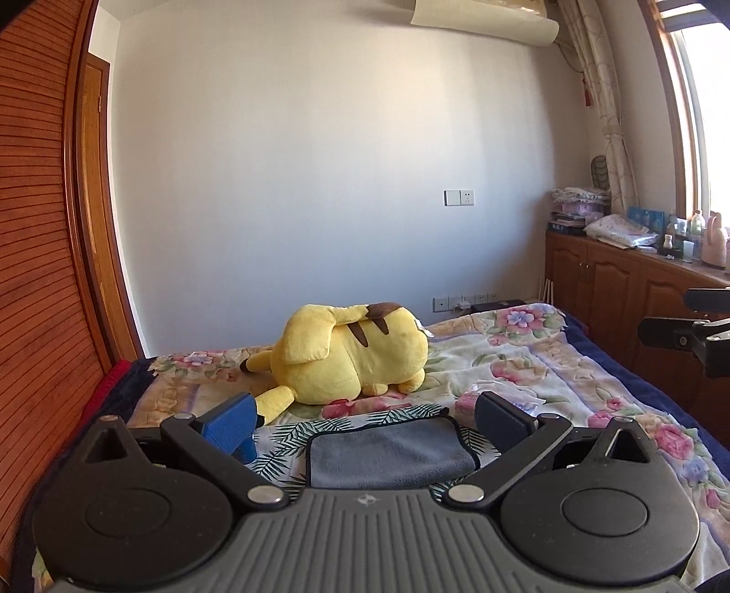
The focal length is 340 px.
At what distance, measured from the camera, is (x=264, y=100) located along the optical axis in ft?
4.462

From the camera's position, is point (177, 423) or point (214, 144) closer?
point (177, 423)

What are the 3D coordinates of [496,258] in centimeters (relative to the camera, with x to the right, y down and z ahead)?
(71.1, -32.2, 178.7)

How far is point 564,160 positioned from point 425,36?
1.070m

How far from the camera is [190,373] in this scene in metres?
0.858

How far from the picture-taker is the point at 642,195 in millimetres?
1270

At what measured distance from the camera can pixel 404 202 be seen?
163.2cm

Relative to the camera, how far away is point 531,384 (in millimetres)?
753

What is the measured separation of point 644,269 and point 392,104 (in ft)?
4.589

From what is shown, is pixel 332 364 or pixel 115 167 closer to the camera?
pixel 332 364

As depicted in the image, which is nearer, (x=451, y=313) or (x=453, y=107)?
(x=453, y=107)

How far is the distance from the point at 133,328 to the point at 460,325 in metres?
1.669

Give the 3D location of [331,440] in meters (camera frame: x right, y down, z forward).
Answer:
(-0.070, 0.234, 0.607)

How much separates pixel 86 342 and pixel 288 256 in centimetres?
110.8

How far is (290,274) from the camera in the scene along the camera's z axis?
167.7cm

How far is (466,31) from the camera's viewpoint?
1.327 meters

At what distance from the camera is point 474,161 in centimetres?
159.8

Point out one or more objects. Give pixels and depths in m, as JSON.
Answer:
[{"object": "yellow plush toy", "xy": [346, 356], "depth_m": 0.759}, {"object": "grey towel", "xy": [388, 454], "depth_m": 0.558}, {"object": "bed", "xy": [570, 365], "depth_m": 0.809}]
